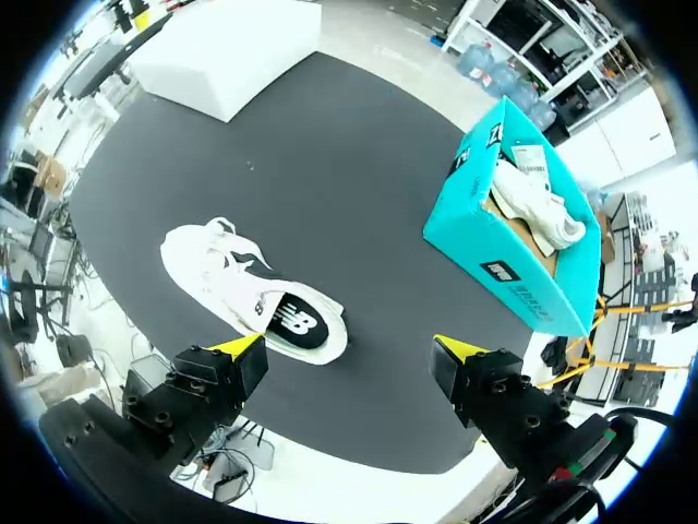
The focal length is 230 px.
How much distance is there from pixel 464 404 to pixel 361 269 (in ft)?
0.919

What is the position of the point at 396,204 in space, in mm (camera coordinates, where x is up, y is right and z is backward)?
(87, 76, -369)

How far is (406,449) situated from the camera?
12.50 inches

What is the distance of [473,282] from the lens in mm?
380

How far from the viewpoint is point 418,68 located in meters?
1.441

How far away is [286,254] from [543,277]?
0.374 m

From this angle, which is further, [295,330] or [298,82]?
[298,82]

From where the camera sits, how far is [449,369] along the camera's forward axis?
8.7 cm

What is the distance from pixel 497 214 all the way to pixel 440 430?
1.491 ft

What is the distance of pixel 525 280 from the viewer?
0.272m

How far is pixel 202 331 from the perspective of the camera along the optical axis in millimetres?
288

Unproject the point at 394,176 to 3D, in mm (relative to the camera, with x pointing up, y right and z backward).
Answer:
(140, 75, -376)

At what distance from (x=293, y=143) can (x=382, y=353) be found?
14.64 inches

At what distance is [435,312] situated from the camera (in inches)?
14.09

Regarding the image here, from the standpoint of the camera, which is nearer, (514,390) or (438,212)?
(514,390)

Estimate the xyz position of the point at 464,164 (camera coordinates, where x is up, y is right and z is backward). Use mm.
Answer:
(156, 190, -331)

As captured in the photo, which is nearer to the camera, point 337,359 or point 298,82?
point 337,359

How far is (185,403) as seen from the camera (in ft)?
0.155

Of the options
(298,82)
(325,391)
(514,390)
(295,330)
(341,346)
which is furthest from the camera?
(298,82)

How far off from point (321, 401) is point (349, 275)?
0.204m

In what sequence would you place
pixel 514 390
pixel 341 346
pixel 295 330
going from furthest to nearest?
1. pixel 295 330
2. pixel 341 346
3. pixel 514 390

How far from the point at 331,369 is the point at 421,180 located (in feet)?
1.148

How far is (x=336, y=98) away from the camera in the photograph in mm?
380
